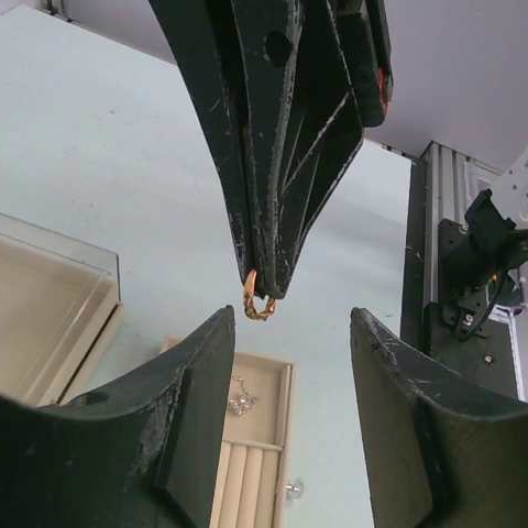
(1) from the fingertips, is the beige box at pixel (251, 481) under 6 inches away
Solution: No.
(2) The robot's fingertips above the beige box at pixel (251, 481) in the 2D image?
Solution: Yes.
